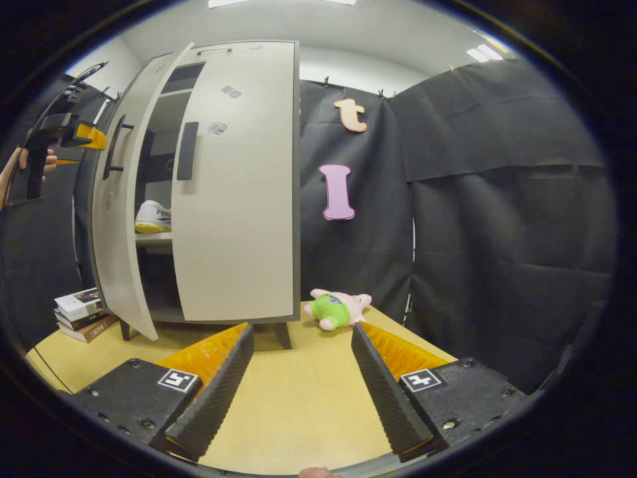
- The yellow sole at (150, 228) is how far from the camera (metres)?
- ~0.295 metres
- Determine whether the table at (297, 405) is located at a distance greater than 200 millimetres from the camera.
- yes
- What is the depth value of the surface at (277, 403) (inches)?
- ~10.0 inches
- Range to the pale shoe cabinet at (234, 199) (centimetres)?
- ~34.2 centimetres
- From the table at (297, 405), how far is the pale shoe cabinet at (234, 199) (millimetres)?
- ~425 millimetres
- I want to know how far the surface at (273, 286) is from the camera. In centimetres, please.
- ~38.6 centimetres
